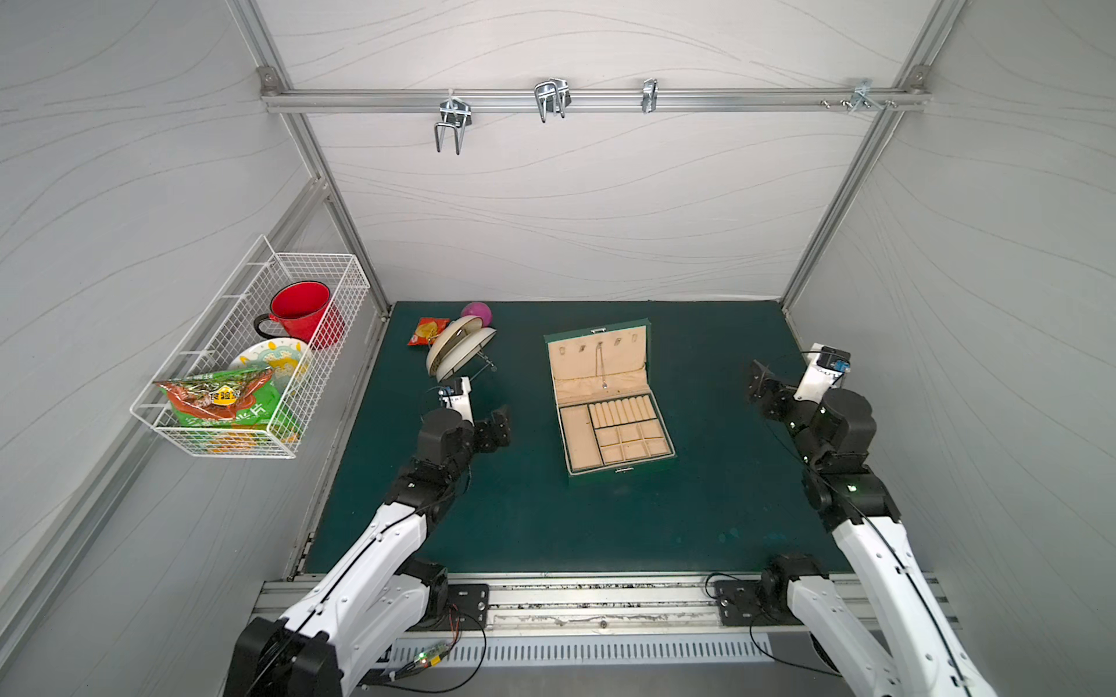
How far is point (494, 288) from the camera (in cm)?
122.3
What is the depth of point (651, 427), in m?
0.936
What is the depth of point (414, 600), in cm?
60.8
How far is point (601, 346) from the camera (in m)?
0.928
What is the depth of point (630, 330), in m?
0.907
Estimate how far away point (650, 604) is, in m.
0.770
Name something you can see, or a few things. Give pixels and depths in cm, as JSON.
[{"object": "silver jewelry chain", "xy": [605, 387], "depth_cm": 96.5}, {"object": "cream plate front", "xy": [479, 341], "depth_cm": 91.4}, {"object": "red snack packet", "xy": [427, 330], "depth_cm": 114.8}, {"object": "red mug", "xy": [306, 312], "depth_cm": 66.6}, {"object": "white wire basket", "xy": [304, 308], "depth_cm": 67.3}, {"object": "pink ball", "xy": [479, 309], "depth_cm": 114.5}]
